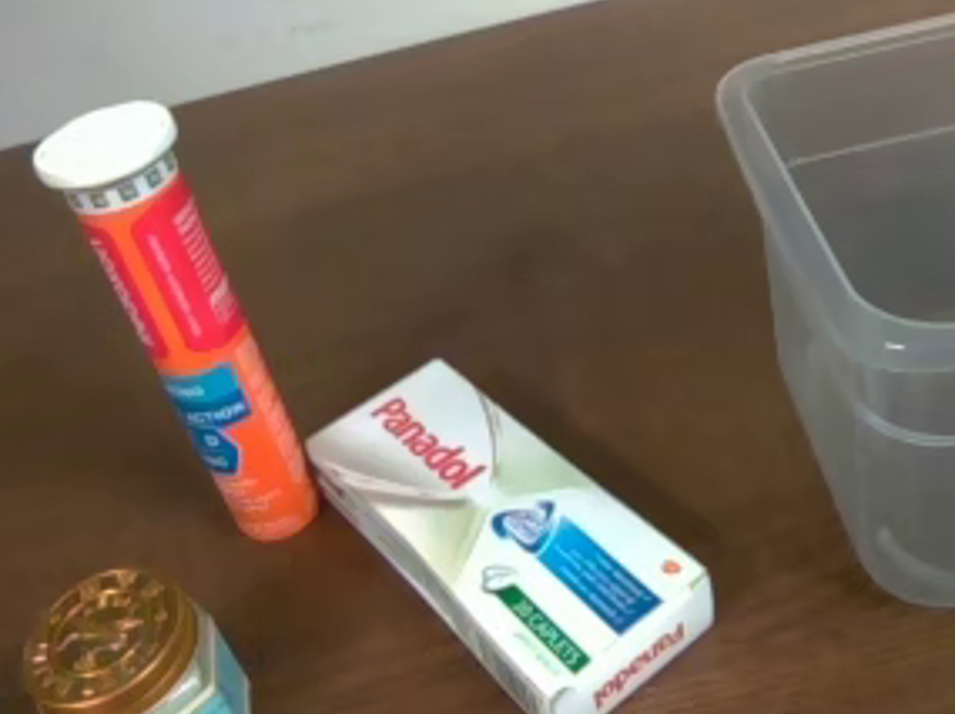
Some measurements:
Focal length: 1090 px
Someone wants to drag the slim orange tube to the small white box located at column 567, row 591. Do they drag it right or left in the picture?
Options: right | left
right
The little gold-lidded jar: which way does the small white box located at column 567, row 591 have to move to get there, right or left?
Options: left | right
left
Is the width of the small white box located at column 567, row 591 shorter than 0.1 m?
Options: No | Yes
Yes
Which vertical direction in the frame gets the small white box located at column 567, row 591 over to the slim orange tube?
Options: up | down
up
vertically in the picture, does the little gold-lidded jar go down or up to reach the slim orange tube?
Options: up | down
up
